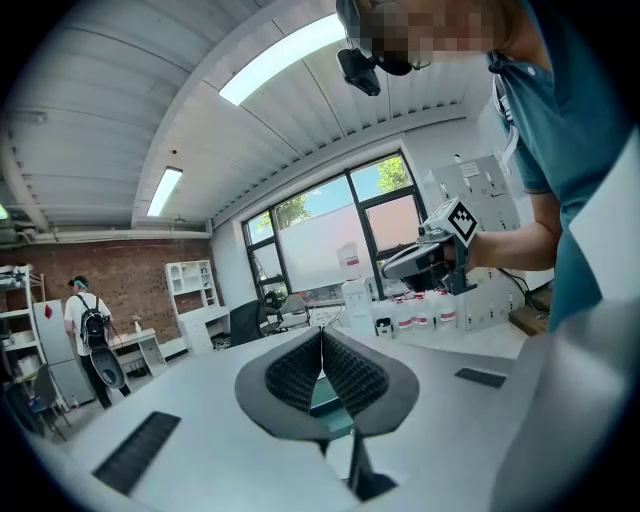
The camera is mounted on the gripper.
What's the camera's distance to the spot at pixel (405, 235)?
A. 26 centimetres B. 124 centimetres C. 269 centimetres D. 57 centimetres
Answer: C
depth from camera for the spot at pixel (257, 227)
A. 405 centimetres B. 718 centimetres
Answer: A
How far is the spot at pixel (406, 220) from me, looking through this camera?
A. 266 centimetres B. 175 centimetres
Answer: A
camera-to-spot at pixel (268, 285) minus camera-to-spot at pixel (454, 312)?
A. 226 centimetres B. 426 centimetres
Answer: A
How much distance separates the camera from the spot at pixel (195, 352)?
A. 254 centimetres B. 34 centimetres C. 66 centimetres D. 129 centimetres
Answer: A
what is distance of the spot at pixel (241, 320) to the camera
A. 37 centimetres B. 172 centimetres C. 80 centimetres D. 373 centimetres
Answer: B
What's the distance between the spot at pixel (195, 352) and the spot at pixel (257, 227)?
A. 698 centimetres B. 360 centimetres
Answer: B
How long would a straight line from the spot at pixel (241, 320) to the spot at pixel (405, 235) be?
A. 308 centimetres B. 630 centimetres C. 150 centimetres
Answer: A
